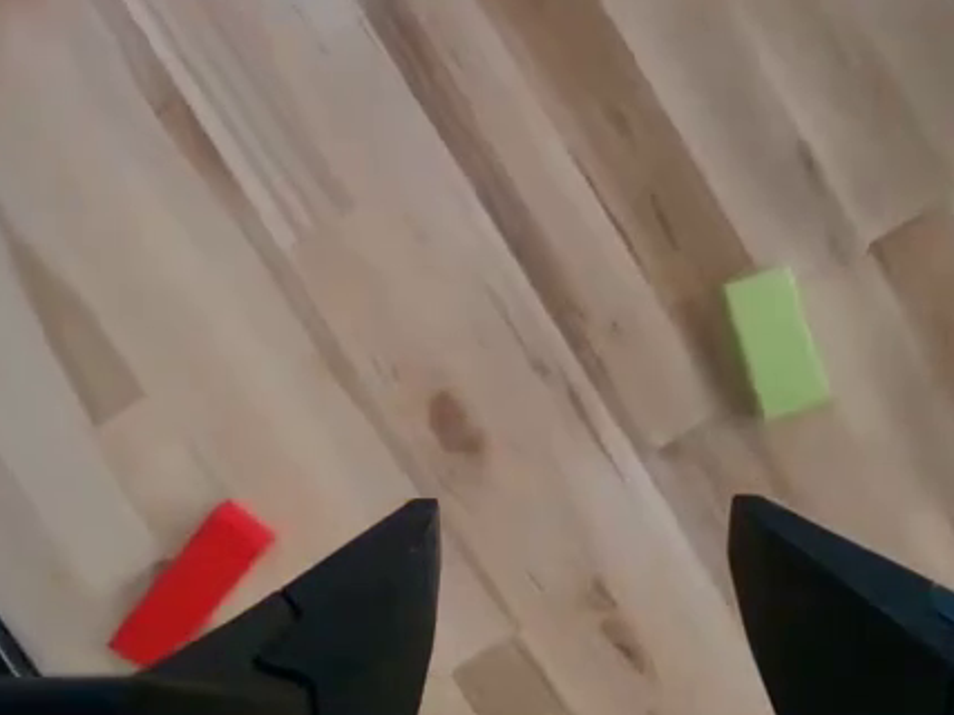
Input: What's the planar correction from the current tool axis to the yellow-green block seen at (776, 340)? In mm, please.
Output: 95 millimetres right; 28 millimetres down.
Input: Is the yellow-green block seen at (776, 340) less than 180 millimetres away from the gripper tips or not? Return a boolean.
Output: False
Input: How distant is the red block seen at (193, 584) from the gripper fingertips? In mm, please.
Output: Approx. 288 millimetres.
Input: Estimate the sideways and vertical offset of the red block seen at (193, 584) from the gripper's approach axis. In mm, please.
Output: 165 millimetres left; 142 millimetres down.
